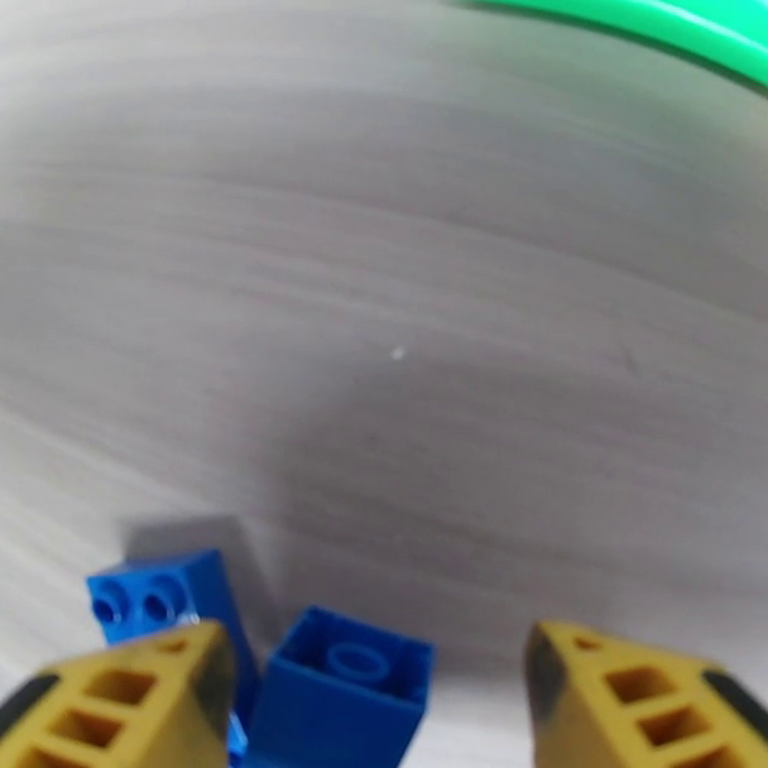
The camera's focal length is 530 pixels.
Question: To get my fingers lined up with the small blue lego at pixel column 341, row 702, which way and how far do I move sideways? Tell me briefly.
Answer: From here, 0.4 in left.

